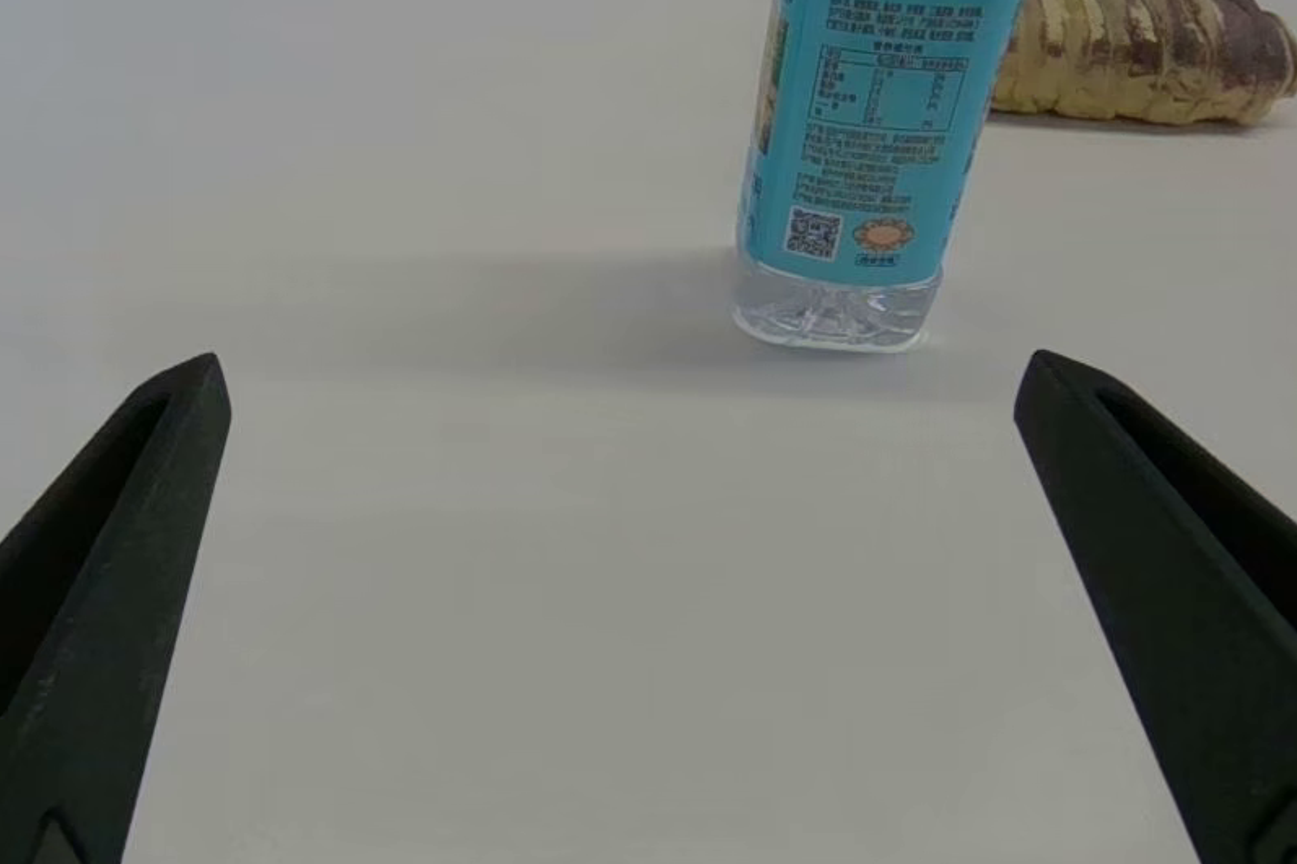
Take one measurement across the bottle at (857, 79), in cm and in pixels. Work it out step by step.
Actual size ≈ 5.5 cm
Endpoints: (763, 66), (989, 99)
Size in pixels = √((989 - 763)² + (99 - 66)²) = 228 px
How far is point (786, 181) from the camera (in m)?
0.271
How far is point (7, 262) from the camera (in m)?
0.323
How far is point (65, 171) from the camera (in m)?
0.368
